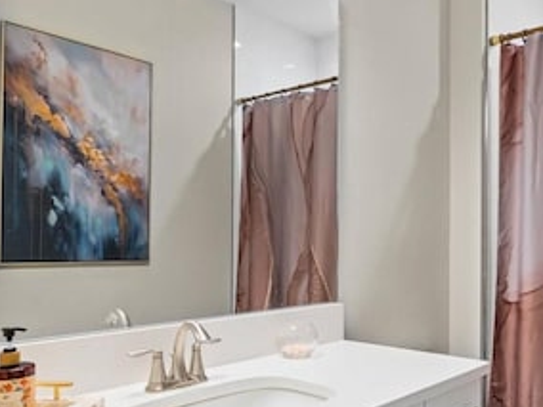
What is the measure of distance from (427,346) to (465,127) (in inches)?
34.5

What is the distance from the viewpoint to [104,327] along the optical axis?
1274mm

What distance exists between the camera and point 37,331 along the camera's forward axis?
1.18 meters

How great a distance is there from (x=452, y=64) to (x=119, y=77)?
4.67ft

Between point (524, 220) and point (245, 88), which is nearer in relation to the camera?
point (245, 88)

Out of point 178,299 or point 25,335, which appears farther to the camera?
point 178,299

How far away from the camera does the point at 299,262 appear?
1.68 meters

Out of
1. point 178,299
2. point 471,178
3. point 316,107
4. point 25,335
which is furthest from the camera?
point 471,178

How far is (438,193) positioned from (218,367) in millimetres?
1154

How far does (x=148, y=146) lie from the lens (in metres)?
1.37

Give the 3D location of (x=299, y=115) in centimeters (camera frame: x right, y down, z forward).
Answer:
(9, -26, 172)

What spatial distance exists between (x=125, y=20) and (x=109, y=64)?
121 mm

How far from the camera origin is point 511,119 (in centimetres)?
209

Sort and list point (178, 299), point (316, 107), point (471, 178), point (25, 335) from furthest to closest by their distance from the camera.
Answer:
point (471, 178)
point (316, 107)
point (178, 299)
point (25, 335)

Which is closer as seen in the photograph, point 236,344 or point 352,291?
point 236,344

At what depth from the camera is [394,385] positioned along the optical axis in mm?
1202

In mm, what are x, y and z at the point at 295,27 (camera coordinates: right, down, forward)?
(81, -519, 1724)

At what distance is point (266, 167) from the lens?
1.62 m

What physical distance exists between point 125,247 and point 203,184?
258 mm

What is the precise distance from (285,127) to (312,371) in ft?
2.31

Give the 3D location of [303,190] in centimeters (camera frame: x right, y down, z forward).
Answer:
(10, -4, 170)

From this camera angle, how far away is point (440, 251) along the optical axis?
2.14 m

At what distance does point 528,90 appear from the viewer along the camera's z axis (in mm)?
2058
